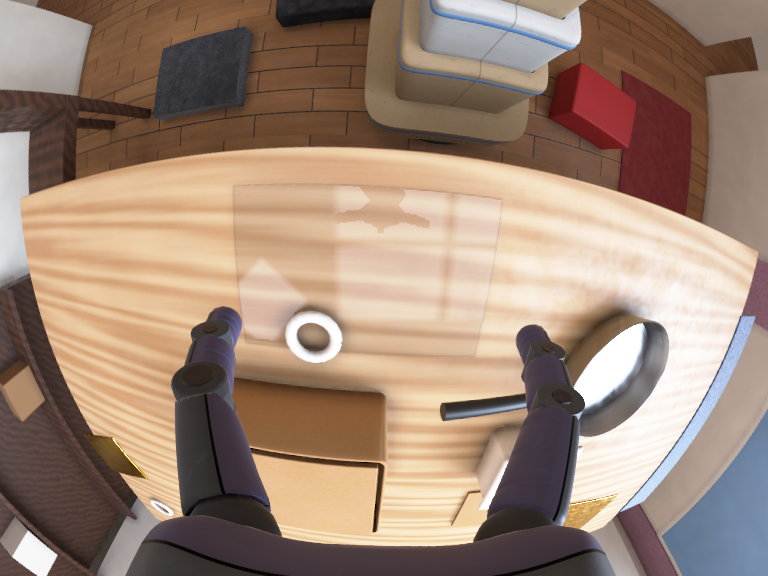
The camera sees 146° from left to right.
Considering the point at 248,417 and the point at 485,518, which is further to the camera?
the point at 485,518

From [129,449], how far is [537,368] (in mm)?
875

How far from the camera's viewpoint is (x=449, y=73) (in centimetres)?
49.8

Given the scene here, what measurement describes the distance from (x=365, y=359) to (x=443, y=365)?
0.10 metres

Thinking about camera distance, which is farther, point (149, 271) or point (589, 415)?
point (589, 415)

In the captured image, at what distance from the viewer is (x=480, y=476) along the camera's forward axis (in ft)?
1.42

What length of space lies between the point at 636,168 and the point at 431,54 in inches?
45.71

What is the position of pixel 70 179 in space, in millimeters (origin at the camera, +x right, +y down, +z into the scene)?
(-1014, -351, 546)

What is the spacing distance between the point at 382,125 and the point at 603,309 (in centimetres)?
74.2

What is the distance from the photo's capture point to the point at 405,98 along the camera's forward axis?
0.72 meters

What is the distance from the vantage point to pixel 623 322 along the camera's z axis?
1.069ft

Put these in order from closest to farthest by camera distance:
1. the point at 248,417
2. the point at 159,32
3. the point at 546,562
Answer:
1. the point at 546,562
2. the point at 248,417
3. the point at 159,32

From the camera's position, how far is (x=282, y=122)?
3.066 ft

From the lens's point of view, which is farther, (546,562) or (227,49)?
(227,49)

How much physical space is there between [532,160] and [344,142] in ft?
2.31

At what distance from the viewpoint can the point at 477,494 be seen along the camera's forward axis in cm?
48.4

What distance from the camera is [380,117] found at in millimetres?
766

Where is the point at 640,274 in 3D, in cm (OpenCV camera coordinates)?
(38.2, -2.0, 33.5)

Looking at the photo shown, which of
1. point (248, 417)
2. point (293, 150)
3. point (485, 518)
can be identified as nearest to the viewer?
point (293, 150)

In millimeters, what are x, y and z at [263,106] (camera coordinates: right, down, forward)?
(-443, -667, 909)

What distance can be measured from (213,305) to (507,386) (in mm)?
418

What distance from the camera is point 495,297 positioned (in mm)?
345

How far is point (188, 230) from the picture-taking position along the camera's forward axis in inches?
12.32
